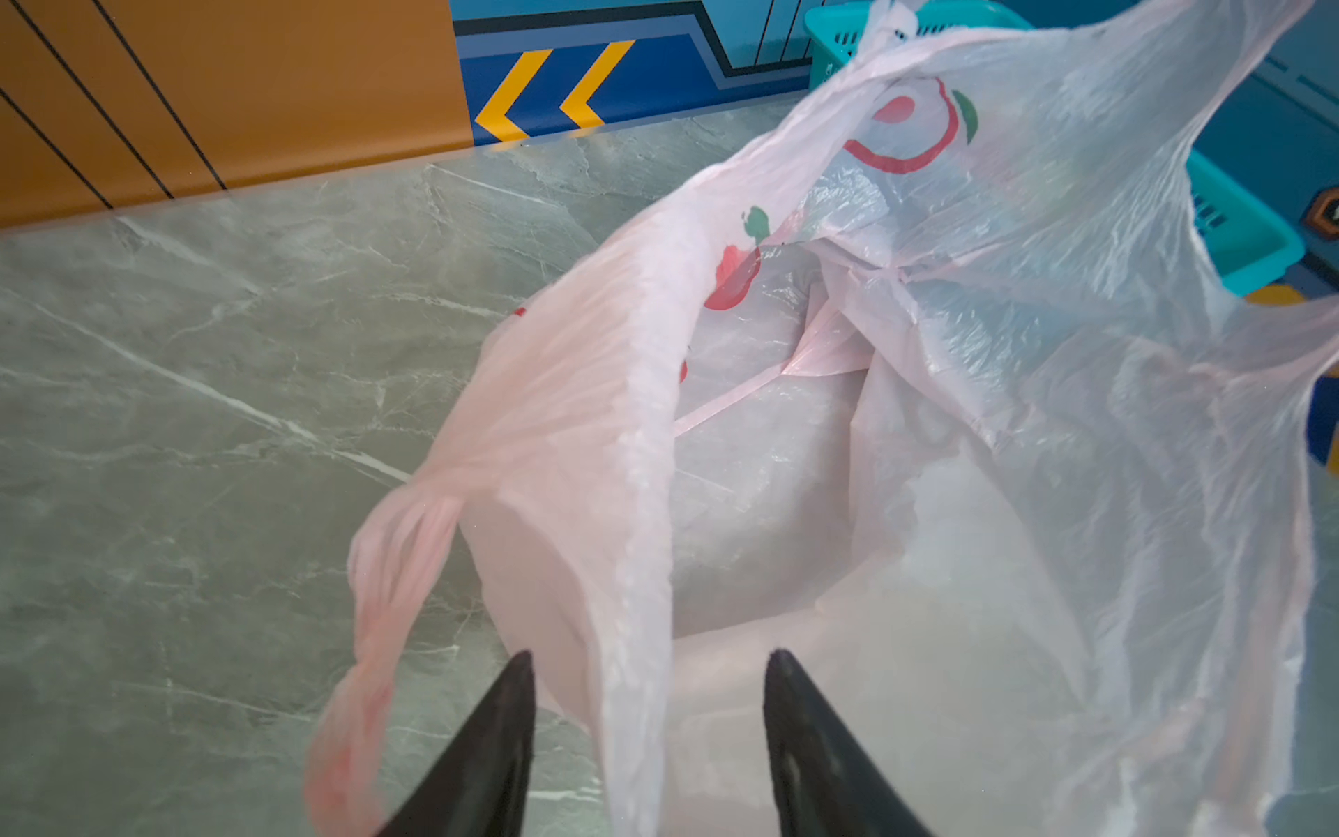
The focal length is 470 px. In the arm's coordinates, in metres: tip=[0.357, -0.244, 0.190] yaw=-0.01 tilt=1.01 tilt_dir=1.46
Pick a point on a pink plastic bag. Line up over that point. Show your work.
Pink plastic bag: pixel (983, 152)
Where the gripper would land: (598, 700)
Gap right in the picture ≈ 0.163 m
Gap up in the picture ≈ 0.206 m
Picture right, in the arm's axes = (cos(yaw), sin(yaw)) = (cos(-0.01), sin(-0.01)) = (1.000, -0.010)
Picture up, in the arm's axes = (-sin(yaw), cos(yaw)) = (0.010, 1.000)
Move = gap right · picture right + gap up · picture up = 0.163 · (1.000, -0.010) + 0.206 · (0.010, 1.000) = (0.165, 0.204) m
Goal = tip + move = (0.357, -0.244) + (0.165, 0.204) = (0.522, -0.040) m
Length of the move = √(0.165² + 0.204²) = 0.262 m
Already lined up (within 0.02 m)? 0.262 ≥ 0.02, so no
